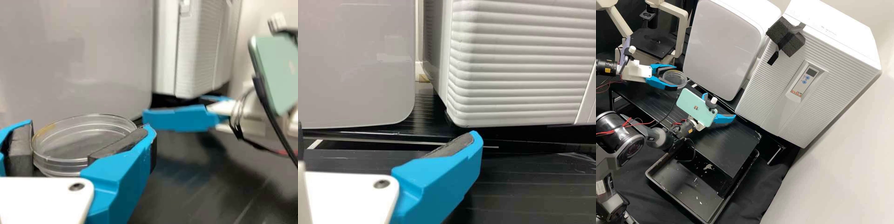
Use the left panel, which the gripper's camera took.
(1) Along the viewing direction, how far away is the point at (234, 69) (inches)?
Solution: 29 in.
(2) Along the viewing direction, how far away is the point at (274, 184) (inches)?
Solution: 10 in.
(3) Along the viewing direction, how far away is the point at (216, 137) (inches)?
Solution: 14 in.
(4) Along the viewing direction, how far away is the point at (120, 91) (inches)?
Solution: 15 in.
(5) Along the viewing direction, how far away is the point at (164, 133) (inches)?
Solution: 15 in.
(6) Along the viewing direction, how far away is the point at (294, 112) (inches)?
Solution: 10 in.
